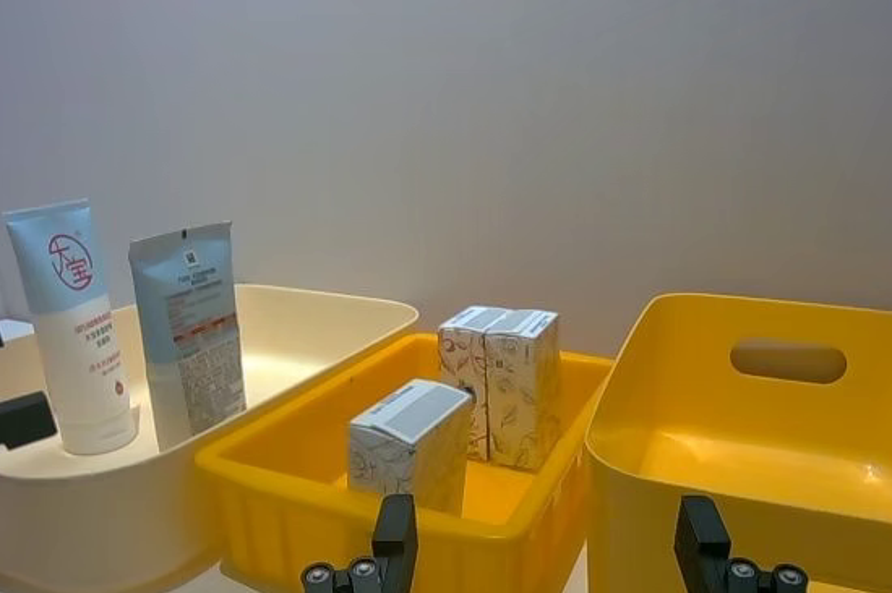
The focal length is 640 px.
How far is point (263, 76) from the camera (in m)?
0.55
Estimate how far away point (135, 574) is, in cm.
32.2
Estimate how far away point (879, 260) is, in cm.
43.7
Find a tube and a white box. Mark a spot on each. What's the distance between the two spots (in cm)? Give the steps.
Tube: pixel (54, 235), depth ≈ 41.8 cm
White box: pixel (411, 438), depth ≈ 27.9 cm
Difference in the image plane ≈ 28.7 cm
Depth difference = 41.8 - 27.9 = 13.9 cm
Straight-line distance = √(difference in the image plane² + depth difference²) = √(28.7² + 13.9²) = 31.9 cm
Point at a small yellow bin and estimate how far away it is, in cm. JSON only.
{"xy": [853, 438], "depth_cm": 46.7}
